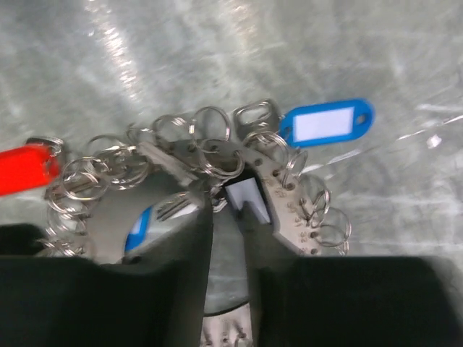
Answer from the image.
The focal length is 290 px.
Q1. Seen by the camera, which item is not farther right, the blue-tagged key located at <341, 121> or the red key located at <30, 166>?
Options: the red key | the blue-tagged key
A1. the red key

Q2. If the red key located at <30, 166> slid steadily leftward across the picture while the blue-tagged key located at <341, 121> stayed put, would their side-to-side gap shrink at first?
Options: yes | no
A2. no

